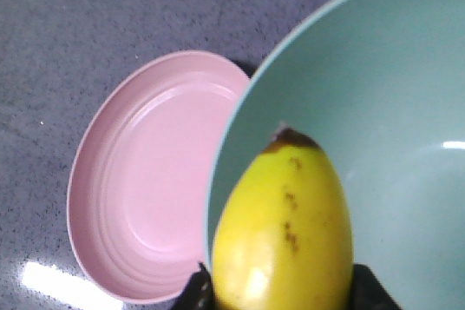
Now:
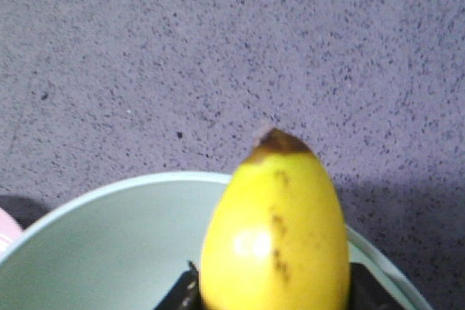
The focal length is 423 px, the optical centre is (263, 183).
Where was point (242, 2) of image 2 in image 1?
out of view
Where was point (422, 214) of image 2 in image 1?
out of view
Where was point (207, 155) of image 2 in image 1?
hidden
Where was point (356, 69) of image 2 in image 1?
out of view
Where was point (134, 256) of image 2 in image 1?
[370, 63]
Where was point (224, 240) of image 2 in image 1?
moved
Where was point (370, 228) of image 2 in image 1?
out of view
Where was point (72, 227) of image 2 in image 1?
[334, 25]
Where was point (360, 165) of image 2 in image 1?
out of view
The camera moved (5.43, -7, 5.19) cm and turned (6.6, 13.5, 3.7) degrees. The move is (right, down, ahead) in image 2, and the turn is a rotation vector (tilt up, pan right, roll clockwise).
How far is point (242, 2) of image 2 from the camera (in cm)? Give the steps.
Match in image 1: out of view, so can't triangulate
Depth by eye ≈ 31.0 cm
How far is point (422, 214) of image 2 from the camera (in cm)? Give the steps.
Match in image 1: out of view, so can't triangulate
Depth by eye ≈ 21.8 cm
